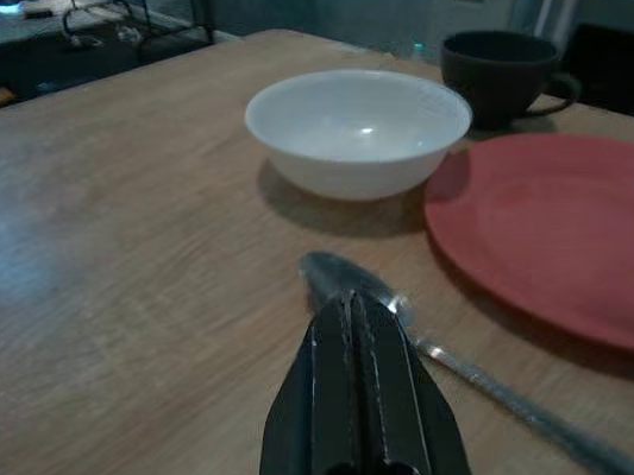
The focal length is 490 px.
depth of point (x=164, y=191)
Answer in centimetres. 35.4cm, roughly.
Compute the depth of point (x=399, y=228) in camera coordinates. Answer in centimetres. It's roughly 31.1cm from the lens.
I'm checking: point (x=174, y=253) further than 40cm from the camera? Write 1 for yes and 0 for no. 0
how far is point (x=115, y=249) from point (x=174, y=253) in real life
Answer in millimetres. Straight line: 39mm.
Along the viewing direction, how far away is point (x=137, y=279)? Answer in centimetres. It's about 27.8cm away.
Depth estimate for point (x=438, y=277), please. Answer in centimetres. About 27.5cm from the camera.
